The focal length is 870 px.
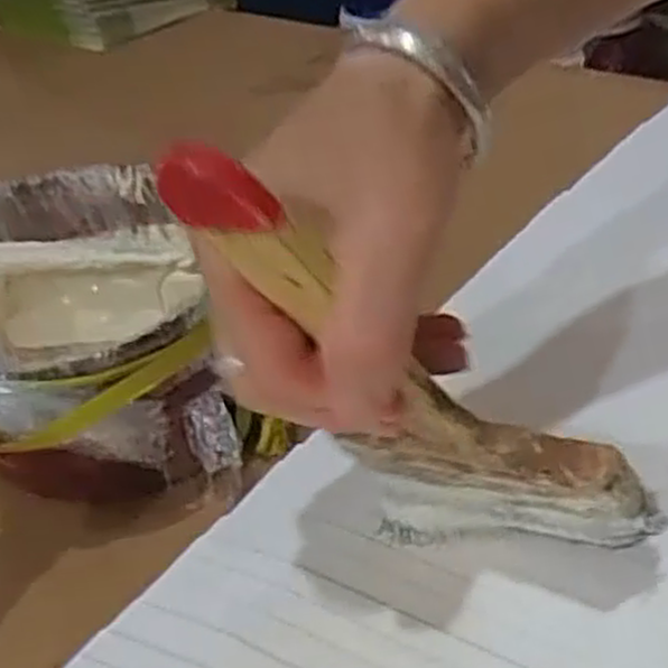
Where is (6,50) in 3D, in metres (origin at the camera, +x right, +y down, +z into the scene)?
(-0.360, -0.312, 1.101)

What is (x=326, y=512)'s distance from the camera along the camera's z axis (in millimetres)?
371

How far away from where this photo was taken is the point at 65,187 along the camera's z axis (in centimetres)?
52.6

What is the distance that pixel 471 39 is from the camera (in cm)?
26.5

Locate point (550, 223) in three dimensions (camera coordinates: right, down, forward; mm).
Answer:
(142, -70, 559)

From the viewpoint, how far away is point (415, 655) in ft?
0.98

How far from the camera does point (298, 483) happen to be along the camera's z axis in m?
0.39

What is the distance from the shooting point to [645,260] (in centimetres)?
52.0

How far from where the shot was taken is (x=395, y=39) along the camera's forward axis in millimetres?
261

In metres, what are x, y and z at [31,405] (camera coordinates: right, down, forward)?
(-0.115, 0.030, 0.361)

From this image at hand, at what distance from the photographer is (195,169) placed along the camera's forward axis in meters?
0.20

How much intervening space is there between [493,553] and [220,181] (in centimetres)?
20.1

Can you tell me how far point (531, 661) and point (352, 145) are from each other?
0.609 ft

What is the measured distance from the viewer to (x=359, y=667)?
300 mm
